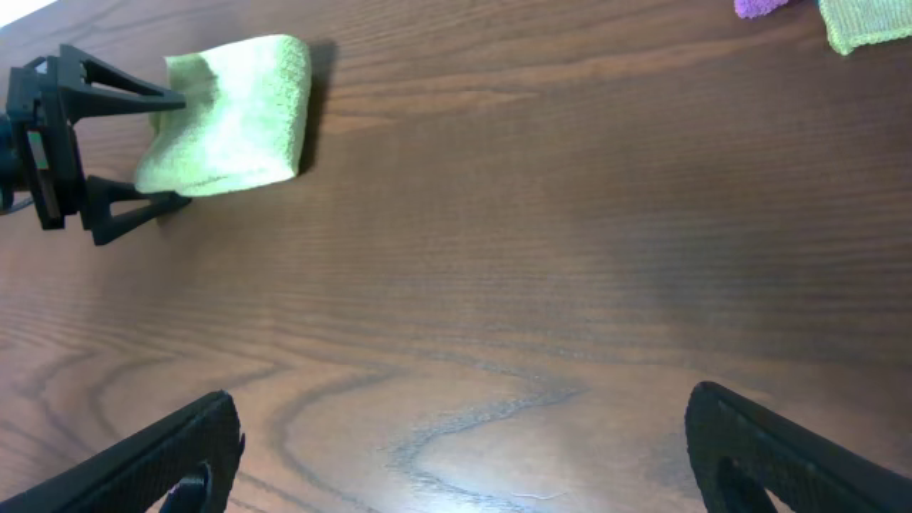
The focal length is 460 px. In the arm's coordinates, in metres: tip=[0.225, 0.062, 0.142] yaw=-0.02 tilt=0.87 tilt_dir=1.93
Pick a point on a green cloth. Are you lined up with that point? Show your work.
Green cloth: pixel (230, 141)
Where the gripper would land if lowered straight down: (579, 428)
Error right in the image ≈ -0.240 m
Error up in the image ≈ 0.205 m
Image right, in the arm's axes = (cos(yaw), sin(yaw)) = (cos(-0.02), sin(-0.02)) = (1.000, -0.020)
Image up, in the arm's axes = (-sin(yaw), cos(yaw)) = (0.020, 1.000)
Move = error right · image right + error up · image up = -0.240 · (1.000, -0.020) + 0.205 · (0.020, 1.000) = (-0.236, 0.210) m
New position = tip + move = (0.225, 0.062) + (-0.236, 0.210) = (-0.011, 0.272) m
Length of the move = √((-0.236)² + 0.210²) = 0.316 m
Lined up (within 0.02 m)? 0.316 ≥ 0.02, so no
